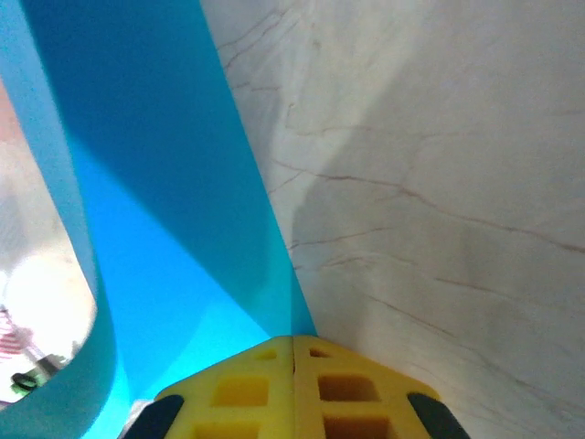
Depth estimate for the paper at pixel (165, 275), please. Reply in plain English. The depth is 111 millimetres.
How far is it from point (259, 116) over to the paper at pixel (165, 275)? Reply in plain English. 63 millimetres or so.
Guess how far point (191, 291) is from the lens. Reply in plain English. Looks like 107 millimetres.
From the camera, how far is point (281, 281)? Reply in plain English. I'd estimate 86 millimetres.
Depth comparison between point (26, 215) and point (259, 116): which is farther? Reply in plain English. It's point (26, 215).
